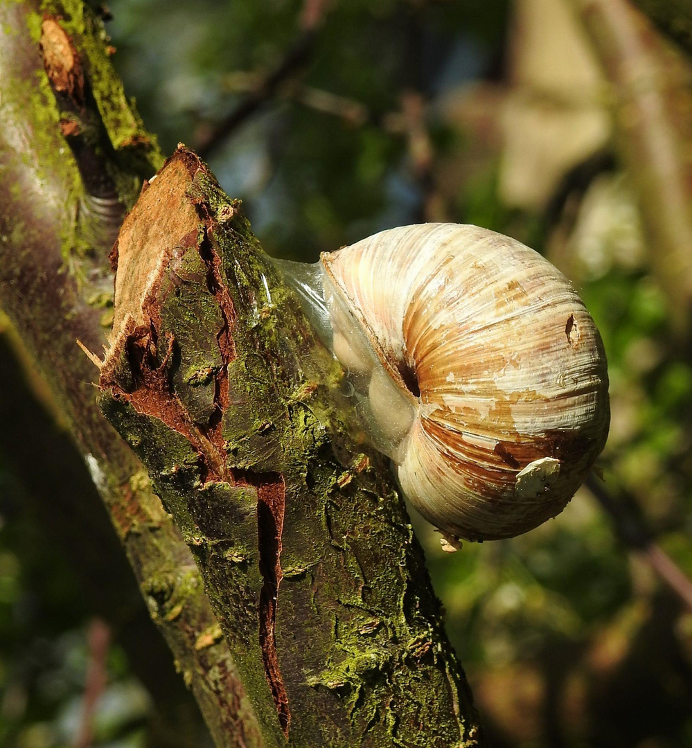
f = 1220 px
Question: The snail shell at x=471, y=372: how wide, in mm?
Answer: ~39 millimeters.

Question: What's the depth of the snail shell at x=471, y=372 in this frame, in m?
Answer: ~0.142 meters.

